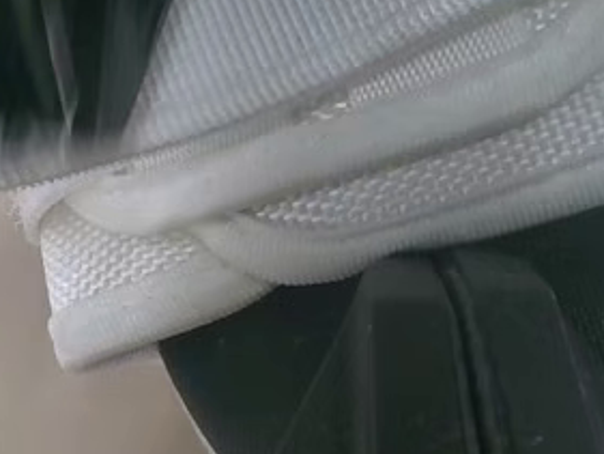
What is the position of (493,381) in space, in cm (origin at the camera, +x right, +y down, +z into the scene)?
(1.5, 1.2, 6.5)

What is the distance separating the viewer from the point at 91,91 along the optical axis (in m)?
0.089

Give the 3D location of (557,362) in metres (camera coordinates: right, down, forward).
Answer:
(0.021, 0.011, 0.069)

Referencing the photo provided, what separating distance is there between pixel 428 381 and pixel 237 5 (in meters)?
0.046

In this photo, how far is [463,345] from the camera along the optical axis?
0.069 metres

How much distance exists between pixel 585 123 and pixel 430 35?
1.9 centimetres

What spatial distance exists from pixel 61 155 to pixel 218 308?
0.027m

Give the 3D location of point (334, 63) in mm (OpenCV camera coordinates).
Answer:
(3, -17, 88)

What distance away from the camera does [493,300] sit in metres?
0.077

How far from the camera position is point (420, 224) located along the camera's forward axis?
0.307 feet

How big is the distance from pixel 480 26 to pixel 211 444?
0.195ft

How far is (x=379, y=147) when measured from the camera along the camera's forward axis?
9.2 centimetres

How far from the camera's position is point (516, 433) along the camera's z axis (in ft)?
0.198

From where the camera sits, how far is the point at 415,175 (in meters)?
0.094

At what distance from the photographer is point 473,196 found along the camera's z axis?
91 millimetres

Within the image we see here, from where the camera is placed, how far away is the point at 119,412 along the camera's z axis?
14.1 cm

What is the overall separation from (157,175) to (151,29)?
0.019 m

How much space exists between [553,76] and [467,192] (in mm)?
15
